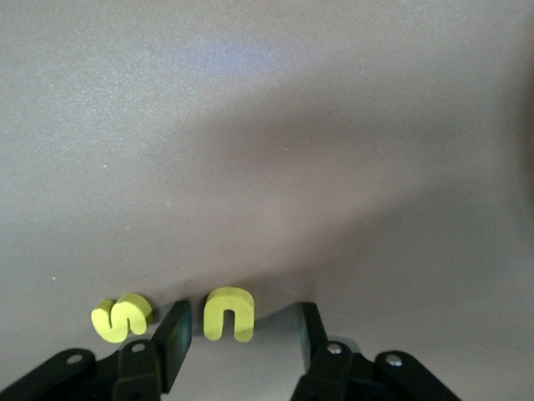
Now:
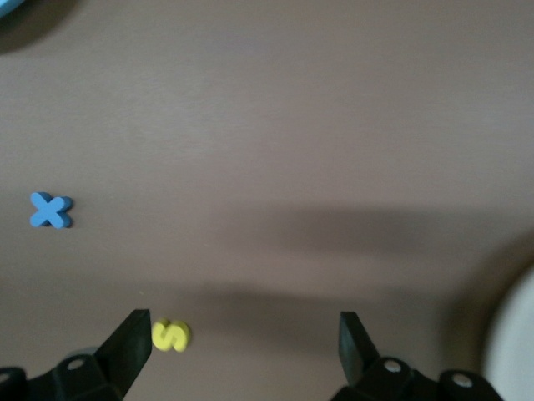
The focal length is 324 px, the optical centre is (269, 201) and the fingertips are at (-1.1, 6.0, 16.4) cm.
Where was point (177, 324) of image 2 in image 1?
[126, 301]
